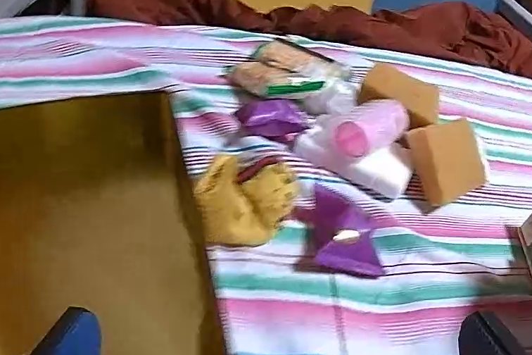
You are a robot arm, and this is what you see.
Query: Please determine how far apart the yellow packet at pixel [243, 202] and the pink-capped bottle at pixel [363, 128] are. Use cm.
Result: 11.1 centimetres
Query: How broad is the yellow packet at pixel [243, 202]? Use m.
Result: 0.066 metres
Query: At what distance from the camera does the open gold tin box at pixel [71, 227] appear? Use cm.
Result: 28.6 centimetres
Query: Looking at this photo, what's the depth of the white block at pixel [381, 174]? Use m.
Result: 0.341 metres
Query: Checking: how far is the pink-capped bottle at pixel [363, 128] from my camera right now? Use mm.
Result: 323 millimetres
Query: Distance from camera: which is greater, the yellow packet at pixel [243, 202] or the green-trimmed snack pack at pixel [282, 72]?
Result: the green-trimmed snack pack
